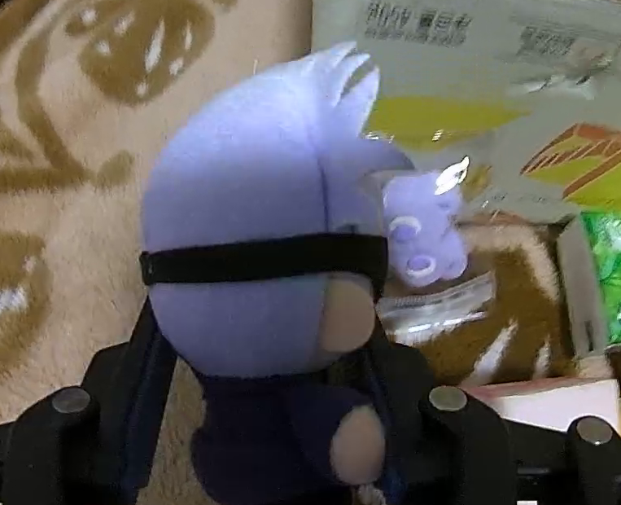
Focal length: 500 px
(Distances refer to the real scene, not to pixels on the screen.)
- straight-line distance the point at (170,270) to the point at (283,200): 1 inch.
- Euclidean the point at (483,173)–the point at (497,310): 2 inches.
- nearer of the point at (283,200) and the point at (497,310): The point at (283,200).
